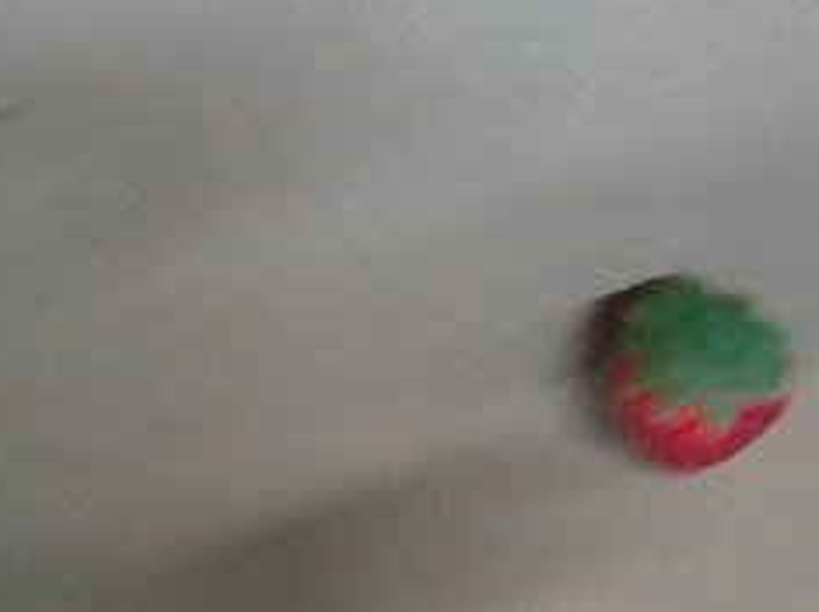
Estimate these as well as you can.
Q1. the depth at the strawberry seen at column 698, row 365 in m?
A1. 0.229

Q2. Set the gripper width for the strawberry seen at column 698, row 365: how wide is it in m?
A2. 0.030

